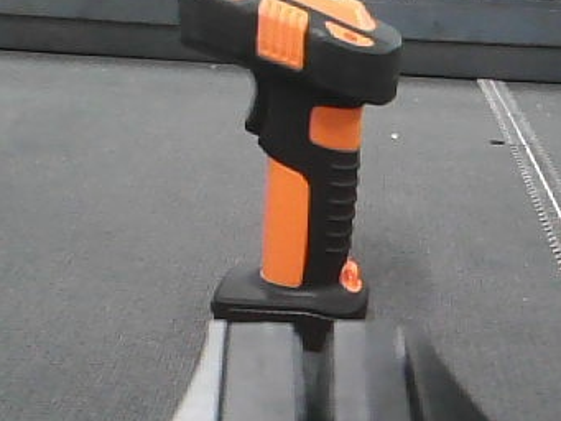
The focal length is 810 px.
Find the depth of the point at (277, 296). About 15.9 inches.
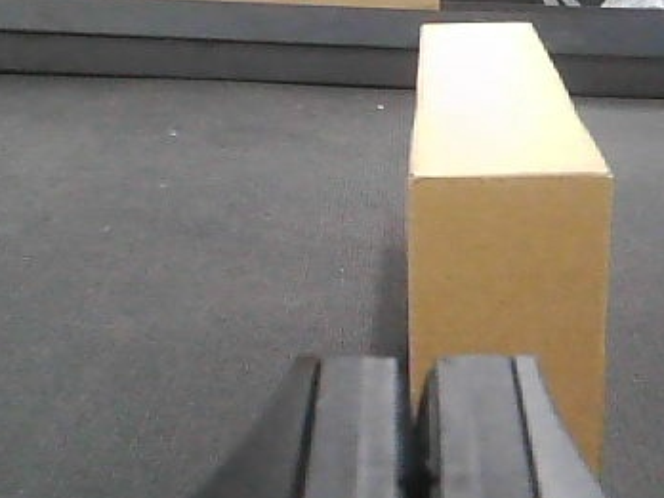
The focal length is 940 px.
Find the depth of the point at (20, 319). About 19.3 inches.
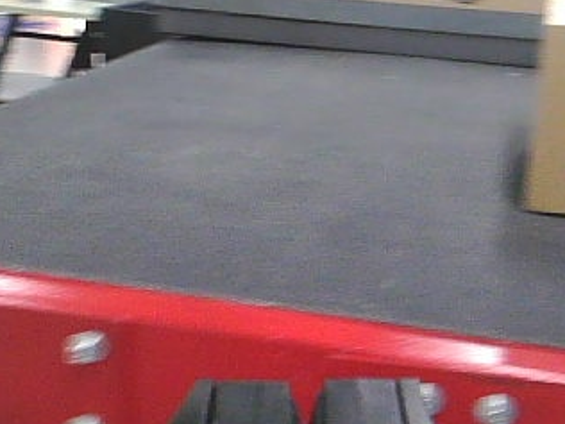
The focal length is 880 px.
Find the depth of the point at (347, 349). About 17.0 inches.
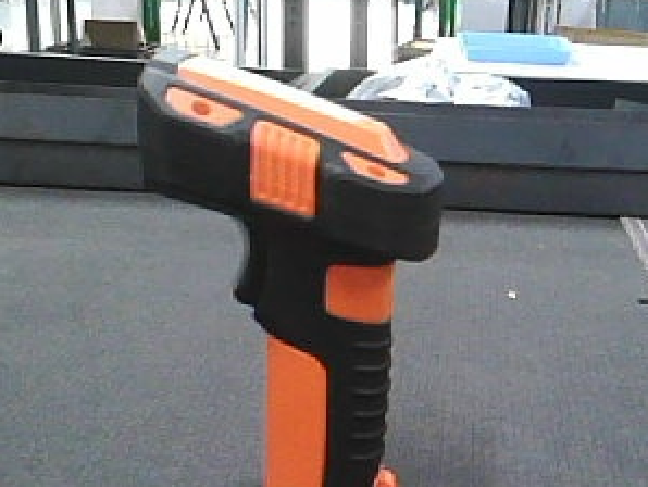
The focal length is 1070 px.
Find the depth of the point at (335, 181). About 13.5 inches.
